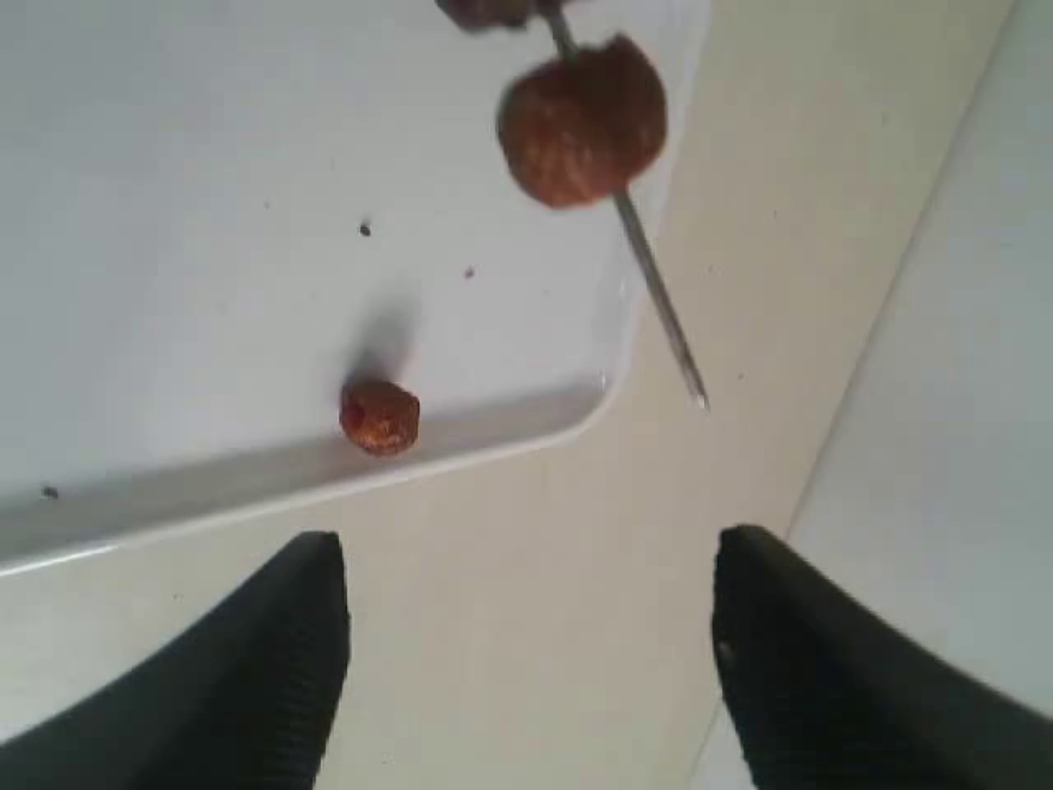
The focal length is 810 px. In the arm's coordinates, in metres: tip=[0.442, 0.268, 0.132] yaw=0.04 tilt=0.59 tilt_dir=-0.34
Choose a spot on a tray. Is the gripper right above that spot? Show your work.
Tray: at (203, 152)
Going straight down, the gripper lands at: (246, 234)
Gap right in the picture ≈ -0.008 m
Gap up in the picture ≈ 0.024 m
Picture right, in the arm's axes = (cos(yaw), sin(yaw)) = (cos(0.04), sin(0.04)) = (0.999, 0.040)
Picture up, in the arm's axes = (-sin(yaw), cos(yaw)) = (-0.040, 0.999)
Move = gap right × picture right + gap up × picture up = -0.008 × (0.999, 0.040) + 0.024 × (-0.040, 0.999) = (-0.009, 0.024) m
Goal = tip + move = (0.442, 0.268) + (-0.009, 0.024) = (0.433, 0.292) m
Distance to move = √((-0.009)² + 0.024²) = 0.026 m
Lined up (within 0.02 m)? 0.026 ≥ 0.02, so no
